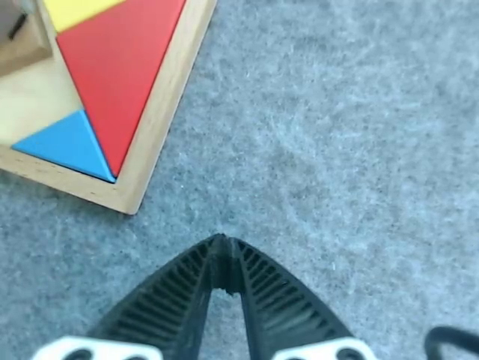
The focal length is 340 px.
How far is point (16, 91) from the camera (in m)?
0.15
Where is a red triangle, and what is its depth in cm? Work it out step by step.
Pixel: (114, 52)
Edges: (63, 54), (151, 88)
Size in the image = sqrt((151 - 63)**2 + (88 - 54)**2) = 94 px
Physical size ~ 4.1 cm
Depth = focal length * physical size / size in the image = 340 * 4.1 / 94 = 14.8 cm
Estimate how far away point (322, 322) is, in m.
0.08
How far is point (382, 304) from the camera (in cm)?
12.9
